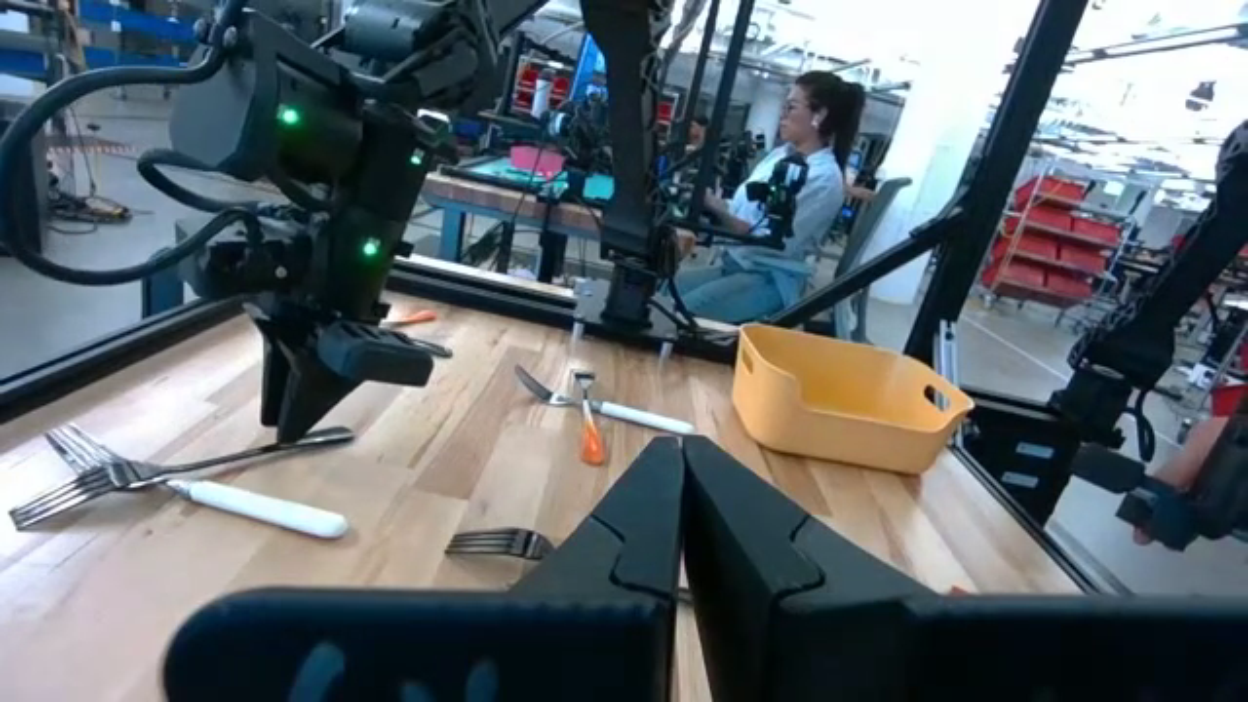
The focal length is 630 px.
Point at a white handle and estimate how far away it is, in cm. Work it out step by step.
Position in the image: (283, 513)
Edge pixels: (171, 481), (345, 530)
Size in the image = √((345 - 171)² + (530 - 481)²) = 181 px
Actual size ≈ 10.4 cm
Distance = focal length × actual size / size in the image = 630 × 10.4 / 181 = 36.2 cm
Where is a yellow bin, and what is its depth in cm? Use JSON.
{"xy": [808, 416], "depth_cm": 54.9}
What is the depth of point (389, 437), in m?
0.454
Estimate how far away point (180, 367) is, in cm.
47.7
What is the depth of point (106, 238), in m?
3.141
